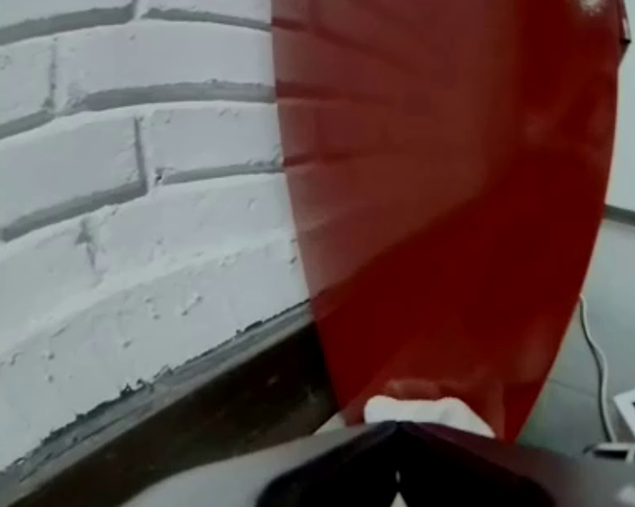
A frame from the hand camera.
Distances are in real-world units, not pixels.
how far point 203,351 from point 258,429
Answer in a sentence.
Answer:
The direct distance between point 203,351 and point 258,429 works out to 3.6 in.
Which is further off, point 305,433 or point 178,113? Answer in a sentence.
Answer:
Looking at point 305,433 and point 178,113, the one further back is point 305,433.
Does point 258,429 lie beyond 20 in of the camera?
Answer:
nope
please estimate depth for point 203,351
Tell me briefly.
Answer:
The depth of point 203,351 is 7.9 in.
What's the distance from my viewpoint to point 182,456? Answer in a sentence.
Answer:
In this image, the depth of point 182,456 is roughly 6.5 in.
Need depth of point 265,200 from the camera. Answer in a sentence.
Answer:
The distance from the camera to point 265,200 comes out to 9.4 in.
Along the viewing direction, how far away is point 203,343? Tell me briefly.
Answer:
The distance between the lens and point 203,343 is 7.9 in.
